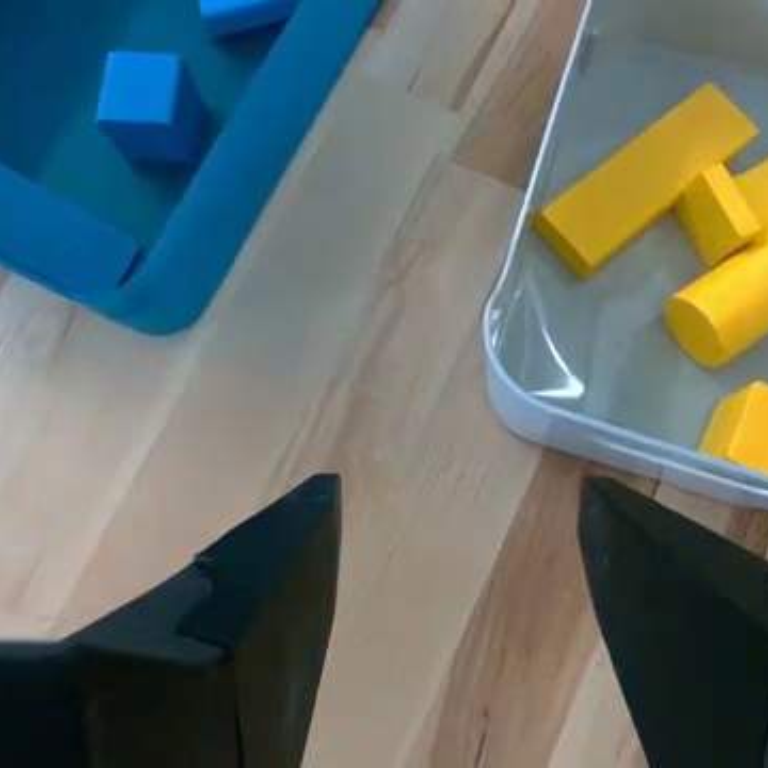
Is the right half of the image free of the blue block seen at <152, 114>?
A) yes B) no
A) yes
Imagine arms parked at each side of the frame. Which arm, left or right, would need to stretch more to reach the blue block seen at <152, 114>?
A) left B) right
B) right
